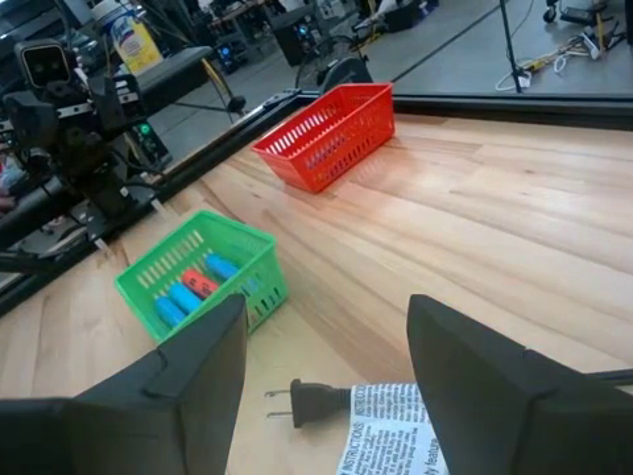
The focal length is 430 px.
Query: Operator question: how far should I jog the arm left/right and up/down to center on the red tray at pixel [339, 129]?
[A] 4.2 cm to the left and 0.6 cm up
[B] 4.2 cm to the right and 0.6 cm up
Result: B
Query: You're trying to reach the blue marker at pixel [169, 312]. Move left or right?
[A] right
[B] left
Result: B
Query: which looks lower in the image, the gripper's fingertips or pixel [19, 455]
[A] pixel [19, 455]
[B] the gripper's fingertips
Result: A
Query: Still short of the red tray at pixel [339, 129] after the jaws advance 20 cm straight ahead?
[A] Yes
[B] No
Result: A
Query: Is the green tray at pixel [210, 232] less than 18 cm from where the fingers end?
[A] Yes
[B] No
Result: B
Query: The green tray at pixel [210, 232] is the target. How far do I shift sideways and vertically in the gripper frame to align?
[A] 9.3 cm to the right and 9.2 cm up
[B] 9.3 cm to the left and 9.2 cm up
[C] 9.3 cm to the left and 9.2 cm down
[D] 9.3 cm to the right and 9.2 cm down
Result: C
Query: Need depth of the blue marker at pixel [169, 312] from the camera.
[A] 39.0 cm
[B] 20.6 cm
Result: A
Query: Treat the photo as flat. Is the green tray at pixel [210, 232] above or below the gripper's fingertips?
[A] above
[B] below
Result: A
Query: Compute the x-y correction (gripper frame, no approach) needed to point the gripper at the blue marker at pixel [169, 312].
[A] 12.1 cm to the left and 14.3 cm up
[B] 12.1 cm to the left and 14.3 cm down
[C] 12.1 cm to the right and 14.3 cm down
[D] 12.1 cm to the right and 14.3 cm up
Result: B
